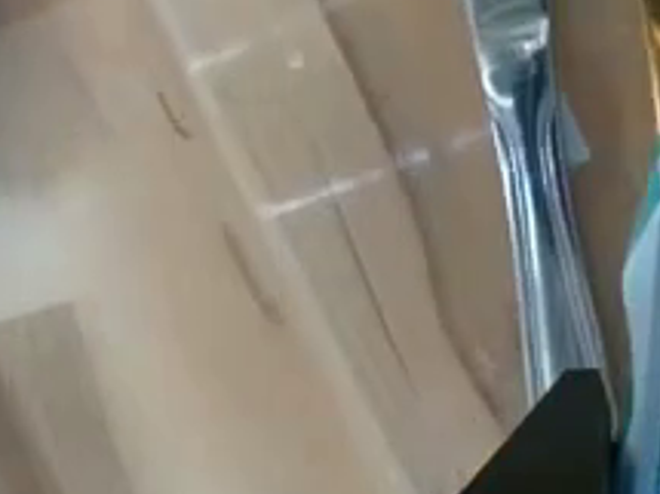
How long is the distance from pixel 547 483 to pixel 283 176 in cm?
12.6

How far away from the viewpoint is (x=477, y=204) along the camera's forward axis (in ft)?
0.590

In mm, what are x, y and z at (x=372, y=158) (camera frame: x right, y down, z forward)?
(9, -16, 186)

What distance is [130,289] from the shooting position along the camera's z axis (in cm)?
21.7

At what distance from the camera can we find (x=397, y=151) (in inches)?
7.23

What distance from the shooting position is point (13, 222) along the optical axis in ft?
0.734

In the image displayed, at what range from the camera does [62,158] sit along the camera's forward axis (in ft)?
0.703

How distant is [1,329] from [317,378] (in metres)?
0.073

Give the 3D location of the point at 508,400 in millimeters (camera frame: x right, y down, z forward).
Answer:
(34, 30, 189)

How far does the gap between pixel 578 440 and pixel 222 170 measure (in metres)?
0.127

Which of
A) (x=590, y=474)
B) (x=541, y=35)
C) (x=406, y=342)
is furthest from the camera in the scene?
(x=406, y=342)

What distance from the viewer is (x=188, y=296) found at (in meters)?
0.212

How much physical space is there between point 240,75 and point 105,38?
1.10 inches

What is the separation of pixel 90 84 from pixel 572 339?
0.105m

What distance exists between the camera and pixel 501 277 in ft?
0.597

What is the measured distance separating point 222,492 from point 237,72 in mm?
91

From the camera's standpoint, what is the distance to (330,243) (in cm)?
19.5

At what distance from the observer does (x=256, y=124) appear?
194mm

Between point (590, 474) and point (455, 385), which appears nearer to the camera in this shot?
point (590, 474)

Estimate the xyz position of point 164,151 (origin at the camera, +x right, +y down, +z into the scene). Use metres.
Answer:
(-0.031, -0.018, 0.204)

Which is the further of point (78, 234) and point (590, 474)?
point (78, 234)

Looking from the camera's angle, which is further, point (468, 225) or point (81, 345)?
point (81, 345)

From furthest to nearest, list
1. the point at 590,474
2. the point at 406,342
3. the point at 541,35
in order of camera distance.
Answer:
the point at 406,342
the point at 541,35
the point at 590,474
